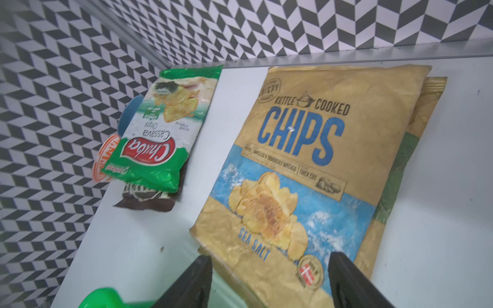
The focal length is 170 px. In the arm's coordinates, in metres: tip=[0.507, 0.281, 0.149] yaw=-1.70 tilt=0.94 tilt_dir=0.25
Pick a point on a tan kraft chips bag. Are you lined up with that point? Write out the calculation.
Tan kraft chips bag: pixel (293, 200)
Going straight down, the gripper lands at: (304, 248)
Error right in the picture ~ -0.007 m
Error up in the picture ~ 0.047 m
Picture right, in the arm's axes = (cos(yaw), sin(yaw)) = (cos(-1.70), sin(-1.70)) = (-0.129, -0.992)
Picture up, in the arm's axes = (-sin(yaw), cos(yaw)) = (0.992, -0.129)
Move = error right * picture right + error up * picture up = -0.007 * (-0.129, -0.992) + 0.047 * (0.992, -0.129) = (0.048, 0.001) m
Target = tip + move = (0.507, 0.281) + (0.048, 0.001) = (0.555, 0.282) m
Distance to move = sqrt(0.048**2 + 0.001**2) = 0.048 m
Lined up (within 0.02 m)? 0.048 >= 0.02, so no
